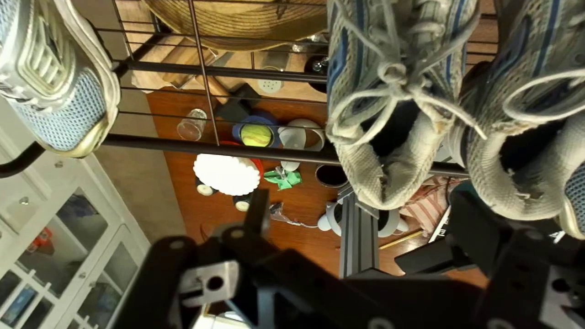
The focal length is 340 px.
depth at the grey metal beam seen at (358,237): 71.0 cm
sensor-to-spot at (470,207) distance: 14.1 cm
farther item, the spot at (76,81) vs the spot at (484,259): the spot at (76,81)
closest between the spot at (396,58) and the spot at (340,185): the spot at (396,58)
